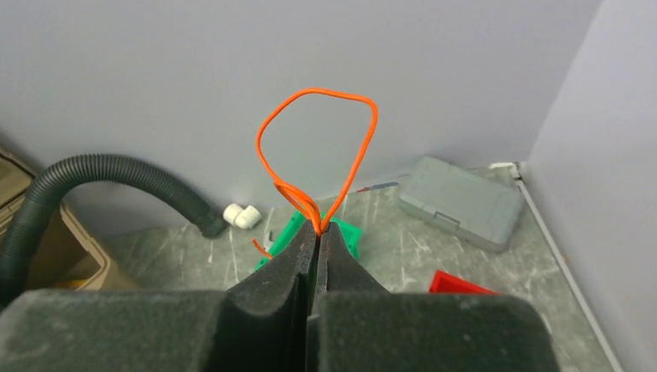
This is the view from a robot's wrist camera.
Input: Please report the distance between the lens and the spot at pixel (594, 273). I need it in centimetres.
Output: Somewhere near 57.9 centimetres.
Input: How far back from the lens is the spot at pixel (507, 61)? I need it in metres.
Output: Somewhere near 0.532 metres.
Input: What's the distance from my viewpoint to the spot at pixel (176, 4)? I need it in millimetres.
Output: About 427 millimetres.
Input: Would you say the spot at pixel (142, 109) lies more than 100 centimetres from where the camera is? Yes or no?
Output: No.
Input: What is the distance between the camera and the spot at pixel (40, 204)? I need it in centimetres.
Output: 57.0 centimetres from the camera.
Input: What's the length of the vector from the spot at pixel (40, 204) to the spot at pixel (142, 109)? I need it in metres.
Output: I'd say 0.220 metres.
